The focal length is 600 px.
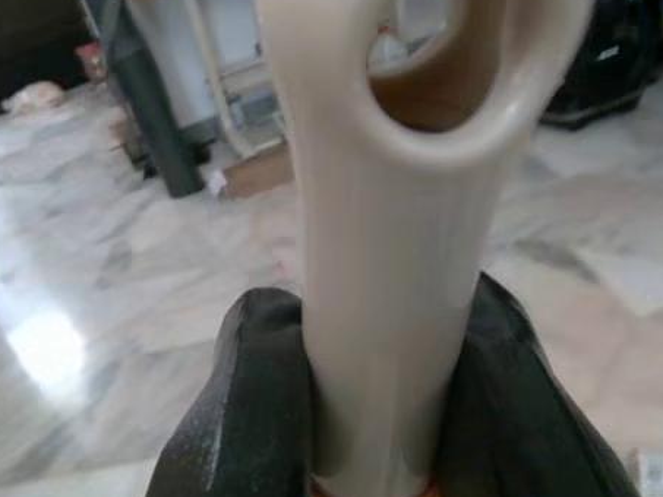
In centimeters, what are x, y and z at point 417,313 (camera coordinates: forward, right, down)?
(6.8, 1.0, 0.7)

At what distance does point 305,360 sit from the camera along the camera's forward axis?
7.3 cm

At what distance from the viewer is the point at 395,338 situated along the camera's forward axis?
0.07 m

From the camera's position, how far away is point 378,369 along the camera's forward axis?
7.1 cm

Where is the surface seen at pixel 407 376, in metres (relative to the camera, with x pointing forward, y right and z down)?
(0.072, 0.009, 0.016)

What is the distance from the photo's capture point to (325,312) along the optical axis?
0.226ft

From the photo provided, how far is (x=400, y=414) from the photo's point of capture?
0.247 ft

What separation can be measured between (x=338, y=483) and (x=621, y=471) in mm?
37

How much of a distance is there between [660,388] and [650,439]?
102 mm

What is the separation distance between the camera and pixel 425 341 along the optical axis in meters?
0.07

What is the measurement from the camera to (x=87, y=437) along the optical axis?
114.1 cm

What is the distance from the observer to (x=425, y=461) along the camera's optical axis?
83mm

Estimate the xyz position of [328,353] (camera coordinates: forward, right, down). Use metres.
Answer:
(0.071, 0.000, 0.013)

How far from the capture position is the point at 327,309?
0.07 meters
